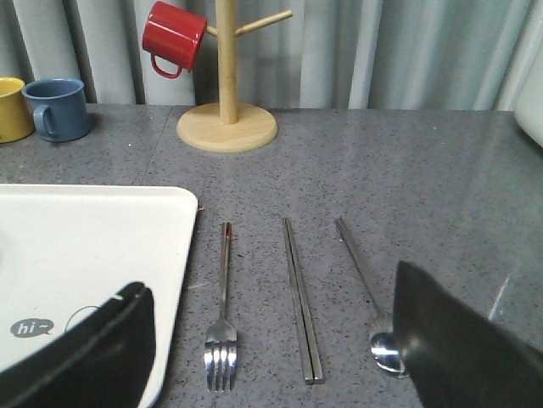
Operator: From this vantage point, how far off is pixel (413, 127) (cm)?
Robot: 65.0
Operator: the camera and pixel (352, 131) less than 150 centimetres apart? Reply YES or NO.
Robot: YES
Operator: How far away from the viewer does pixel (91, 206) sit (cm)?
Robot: 45.3
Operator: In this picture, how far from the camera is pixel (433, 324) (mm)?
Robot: 94
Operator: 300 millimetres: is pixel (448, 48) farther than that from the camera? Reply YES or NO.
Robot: YES
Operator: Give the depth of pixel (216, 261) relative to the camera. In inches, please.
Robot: 15.7
